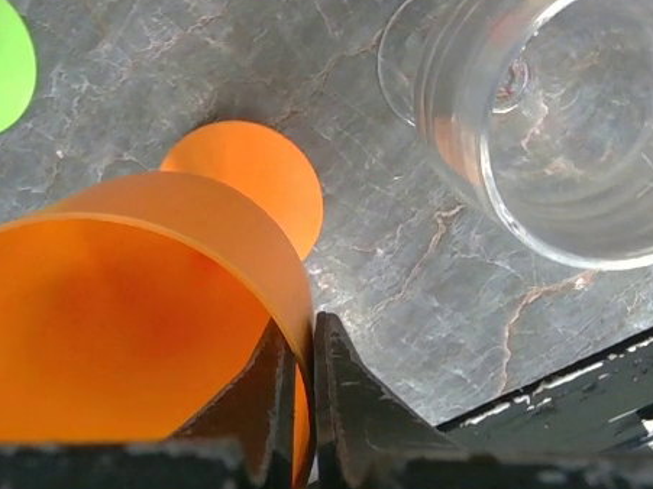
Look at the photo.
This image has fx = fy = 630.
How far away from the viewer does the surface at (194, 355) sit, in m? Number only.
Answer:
0.180
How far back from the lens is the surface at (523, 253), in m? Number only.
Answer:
0.317
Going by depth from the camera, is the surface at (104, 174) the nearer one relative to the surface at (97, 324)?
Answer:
No.
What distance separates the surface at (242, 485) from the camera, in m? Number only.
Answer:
0.039
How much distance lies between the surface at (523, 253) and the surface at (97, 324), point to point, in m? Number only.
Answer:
0.219
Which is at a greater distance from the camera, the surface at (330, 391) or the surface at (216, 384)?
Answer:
surface at (216, 384)
